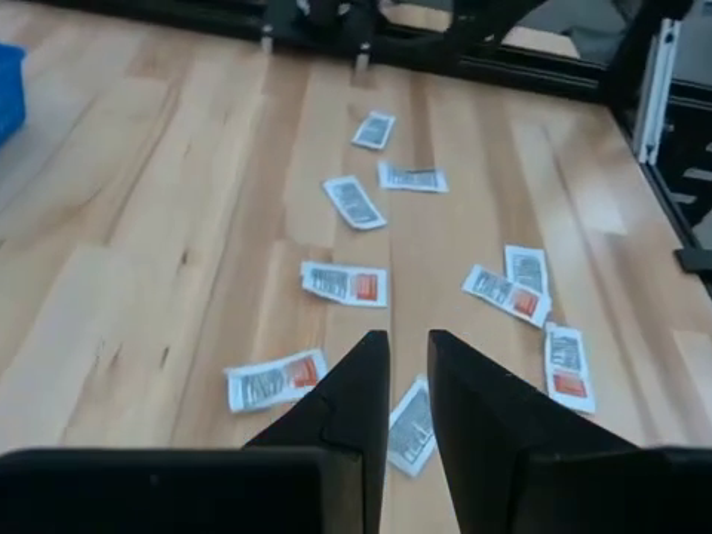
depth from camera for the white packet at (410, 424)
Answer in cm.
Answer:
I'd say 28.1cm.
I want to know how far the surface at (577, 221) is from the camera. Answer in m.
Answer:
0.427m.
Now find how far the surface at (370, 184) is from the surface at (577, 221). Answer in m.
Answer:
approx 0.190m
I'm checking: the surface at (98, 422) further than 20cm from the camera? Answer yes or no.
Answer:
Yes.
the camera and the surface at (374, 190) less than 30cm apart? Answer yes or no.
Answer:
No.
